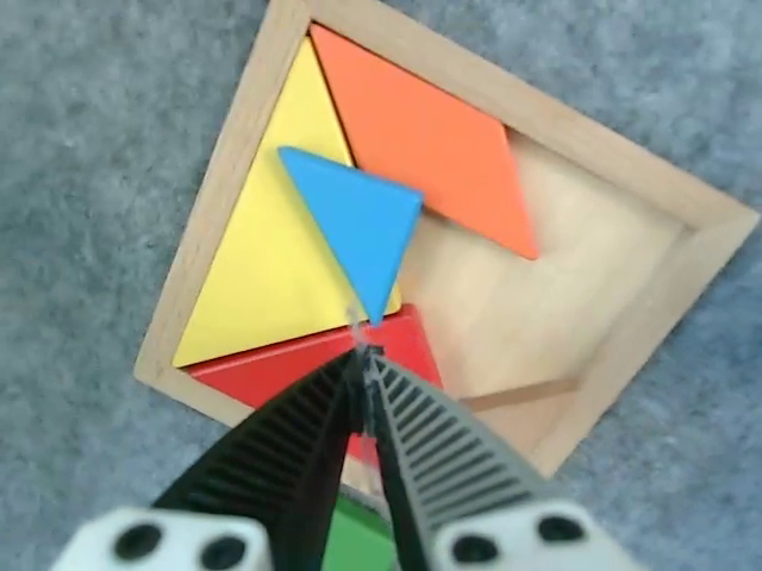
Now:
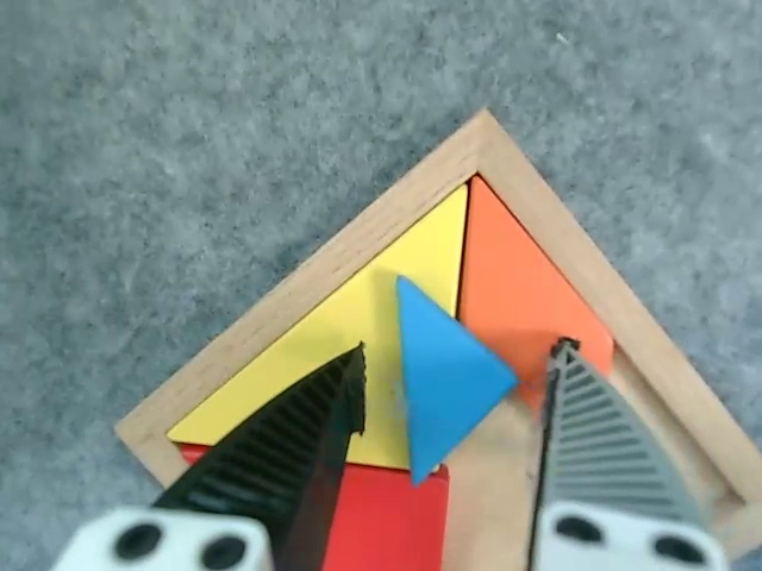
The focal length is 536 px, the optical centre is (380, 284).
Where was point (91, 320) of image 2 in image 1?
[80, 298]
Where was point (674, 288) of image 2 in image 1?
[552, 50]
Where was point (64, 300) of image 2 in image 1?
[53, 289]
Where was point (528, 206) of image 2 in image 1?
[373, 31]
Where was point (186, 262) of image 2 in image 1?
[126, 217]
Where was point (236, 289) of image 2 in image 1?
[176, 224]
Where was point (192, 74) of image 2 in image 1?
[46, 48]
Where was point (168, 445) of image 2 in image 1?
[177, 372]
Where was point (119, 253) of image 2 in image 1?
[72, 233]
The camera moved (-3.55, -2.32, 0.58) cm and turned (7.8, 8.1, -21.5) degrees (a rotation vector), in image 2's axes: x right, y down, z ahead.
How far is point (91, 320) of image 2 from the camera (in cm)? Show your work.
Same point in image 1: (80, 298)
Lens distortion: small
Without the rotation = (80, 298) rotated by (-7.8, -8.1, 21.5) degrees = (-23, 238)
Parallax in x = -23 - 91 = -114 px
Pixels from centre = -23 - 380 = -403 px
Depth = (focal length * move right - pixels from centre * move ahead) / parallax = (536 * (-3.55) - (-403) * 0.58) / (-114) = (-1902.8 - (-233.74)) / (-114) = -1669.06 / (-114) = 14.6 cm
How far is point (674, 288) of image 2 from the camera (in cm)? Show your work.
Same point in image 1: (552, 50)
Lens distortion: small
Without the rotation = (552, 50) rotated by (-7.8, -8.1, 21.5) degrees = (522, 197)
Parallax in x = 522 - 674 = -152 px
Pixels from centre = 522 - 380 = 142 px
Depth = (focal length * move right - pixels from centre * move ahead) / parallax = (536 * (-3.55) - 142 * 0.58) / (-152) = (-1902.8 - 82.36) / (-152) = -1985.16 / (-152) = 13.1 cm
